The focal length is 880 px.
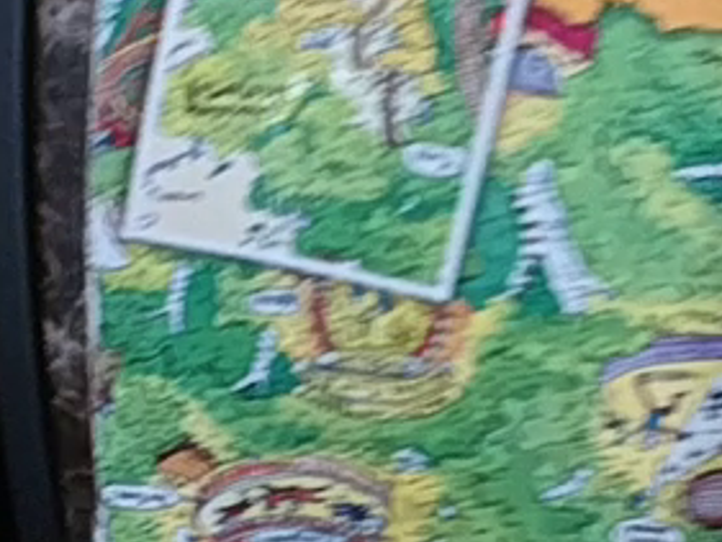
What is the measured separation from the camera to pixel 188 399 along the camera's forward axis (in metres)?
0.10

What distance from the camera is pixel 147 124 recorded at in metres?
0.10

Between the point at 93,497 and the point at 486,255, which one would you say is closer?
the point at 486,255

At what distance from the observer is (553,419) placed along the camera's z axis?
0.334 ft

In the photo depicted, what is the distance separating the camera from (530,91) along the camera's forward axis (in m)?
0.09

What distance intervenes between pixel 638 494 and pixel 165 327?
6.1cm

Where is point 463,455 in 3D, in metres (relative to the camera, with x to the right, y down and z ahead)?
(0.012, 0.022, 0.104)

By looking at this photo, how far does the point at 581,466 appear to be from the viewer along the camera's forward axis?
0.10m

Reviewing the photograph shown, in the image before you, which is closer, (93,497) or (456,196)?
(456,196)

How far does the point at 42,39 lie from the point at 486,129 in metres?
0.07

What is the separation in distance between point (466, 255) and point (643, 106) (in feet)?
0.09

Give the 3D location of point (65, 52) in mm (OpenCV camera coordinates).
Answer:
(-45, -33, 127)

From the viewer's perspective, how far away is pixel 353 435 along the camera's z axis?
10.4cm

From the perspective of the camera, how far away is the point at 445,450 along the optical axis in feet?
0.34

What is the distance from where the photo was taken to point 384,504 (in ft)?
0.35

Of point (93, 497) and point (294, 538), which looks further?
point (93, 497)

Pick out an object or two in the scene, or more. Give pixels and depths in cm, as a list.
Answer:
- book (584, 345): 9.9 cm

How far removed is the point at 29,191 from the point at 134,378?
46 mm
